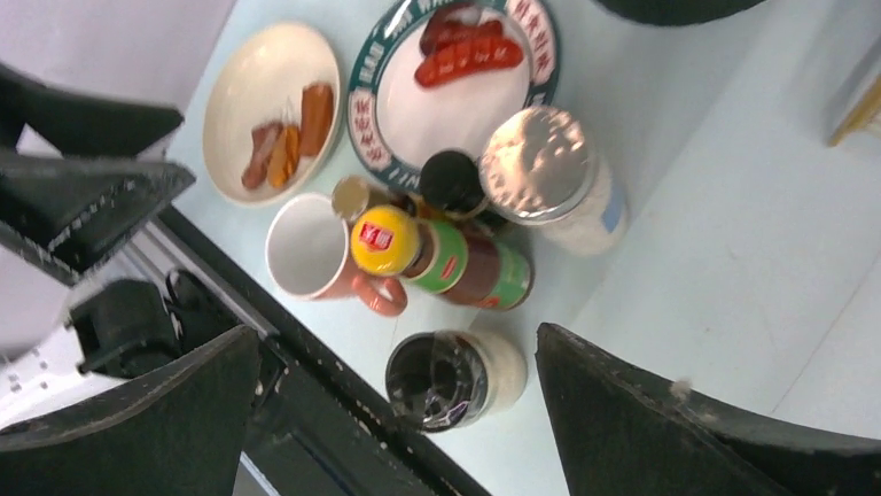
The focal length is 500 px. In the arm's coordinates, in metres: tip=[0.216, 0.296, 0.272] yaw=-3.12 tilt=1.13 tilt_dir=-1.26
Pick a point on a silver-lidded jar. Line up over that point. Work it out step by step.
Silver-lidded jar: at (551, 188)
Spot straight below the gripper: (575, 350)
Offset right in the picture ~ 0.024 m (as if seen from straight overhead; perspective puts the point's pixel left of the landing spot)
Offset up in the picture ~ 0.075 m
Picture right, in the arm's axes = (cos(yaw), sin(yaw)) = (cos(-3.12), sin(-3.12)) = (-1.000, -0.022)
Picture up, in the arm's axes = (-sin(yaw), cos(yaw)) = (0.022, -1.000)
Move = offset right * picture right + offset up * picture up = 0.024 * (-1.000, -0.022) + 0.075 * (0.022, -1.000) = (-0.022, -0.076) m
Goal = tip + move = (0.216, 0.296) + (-0.022, -0.076) = (0.194, 0.220) m
Distance to move = sqrt((-0.022)**2 + (-0.076)**2) = 0.079 m
Lined up before moving (within 0.02 m)? 0.079 >= 0.02, so no
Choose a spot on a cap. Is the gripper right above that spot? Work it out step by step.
Cap: at (386, 240)
Spot straight below the gripper: (575, 350)
Offset right in the picture ~ -0.045 m
Offset up in the picture ~ 0.048 m
Picture right, in the arm's axes = (cos(yaw), sin(yaw)) = (cos(-3.12), sin(-3.12)) = (-1.000, -0.022)
Picture up, in the arm's axes = (-sin(yaw), cos(yaw)) = (0.022, -1.000)
Move = offset right * picture right + offset up * picture up = -0.045 * (-1.000, -0.022) + 0.048 * (0.022, -1.000) = (0.046, -0.047) m
Goal = tip + move = (0.216, 0.296) + (0.046, -0.047) = (0.262, 0.249) m
Distance to move = sqrt(0.046**2 + (-0.047)**2) = 0.066 m
Lined up (within 0.02 m)? 0.066 >= 0.02, so no
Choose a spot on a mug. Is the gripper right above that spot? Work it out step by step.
Mug: at (314, 272)
Spot straight below the gripper: (575, 350)
Offset right in the picture ~ -0.195 m
Offset up in the picture ~ 0.065 m
Picture right, in the arm's axes = (cos(yaw), sin(yaw)) = (cos(-3.12), sin(-3.12)) = (-1.000, -0.022)
Picture up, in the arm's axes = (-sin(yaw), cos(yaw)) = (0.022, -1.000)
Move = offset right * picture right + offset up * picture up = -0.195 * (-1.000, -0.022) + 0.065 * (0.022, -1.000) = (0.196, -0.061) m
Goal = tip + move = (0.216, 0.296) + (0.196, -0.061) = (0.412, 0.235) m
Distance to move = sqrt(0.196**2 + (-0.061)**2) = 0.205 m
Lined up (within 0.02 m)? 0.205 >= 0.02, so no
